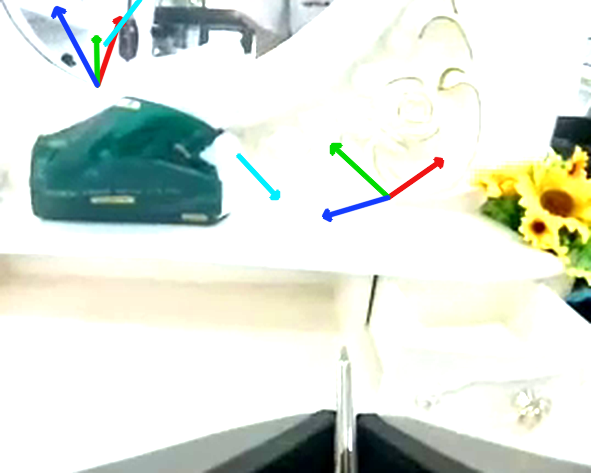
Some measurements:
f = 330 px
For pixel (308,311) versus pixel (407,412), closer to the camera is pixel (407,412).
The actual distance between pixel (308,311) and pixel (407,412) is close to 0.151 meters.
